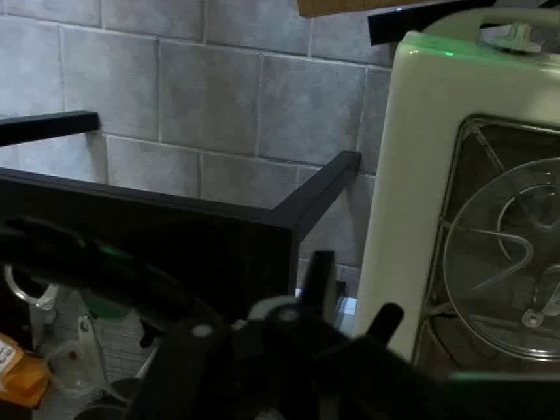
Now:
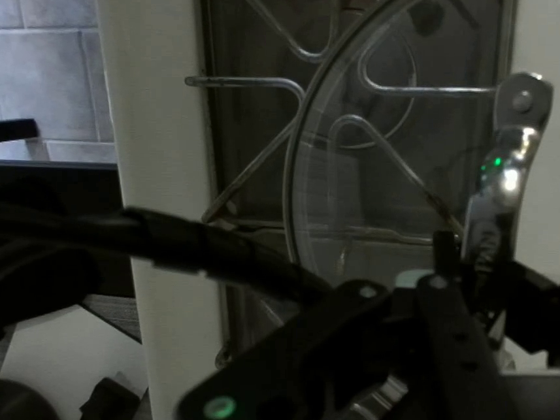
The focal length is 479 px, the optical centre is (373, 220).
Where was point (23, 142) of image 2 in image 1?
[83, 135]
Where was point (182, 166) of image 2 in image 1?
[411, 269]
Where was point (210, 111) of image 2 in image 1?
[441, 236]
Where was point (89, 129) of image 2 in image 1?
[151, 130]
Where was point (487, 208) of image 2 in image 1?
moved
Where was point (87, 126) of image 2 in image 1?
[150, 126]
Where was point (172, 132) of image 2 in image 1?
[410, 247]
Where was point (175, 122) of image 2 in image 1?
[414, 240]
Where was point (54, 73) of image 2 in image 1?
[125, 74]
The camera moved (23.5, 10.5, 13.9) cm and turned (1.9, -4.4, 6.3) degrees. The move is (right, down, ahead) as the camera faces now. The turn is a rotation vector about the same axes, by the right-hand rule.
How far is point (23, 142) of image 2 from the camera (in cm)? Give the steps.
In image 1: (83, 135)
Lens distortion: small
With the camera's turn undone = (83, 135) rotated by (-1.9, 4.4, -6.3) degrees = (126, 183)
Parallax in x = 126 - 23 = 103 px
Pixels from centre = 126 - 373 = -247 px
Depth = (focal length * move right - pixels from centre * move ahead) / parallax = (479 * 23.5 - (-247) * 13.9) / 103 = (11256.5 - (-3433.3)) / 103 = 14689.8 / 103 = 142.6 cm
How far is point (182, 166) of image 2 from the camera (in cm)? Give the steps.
In image 1: (411, 269)
Lens distortion: small
With the camera's turn undone = (411, 269) rotated by (-1.9, 4.4, -6.3) degrees = (455, 279)
Parallax in x = 455 - 182 = 273 px
Pixels from centre = 455 - 373 = 82 px
Depth = (focal length * move right - pixels from centre * move ahead) / parallax = (479 * 23.5 - 82 * 13.9) / 273 = (11256.5 - 1139.8) / 273 = 10116.7 / 273 = 37.1 cm
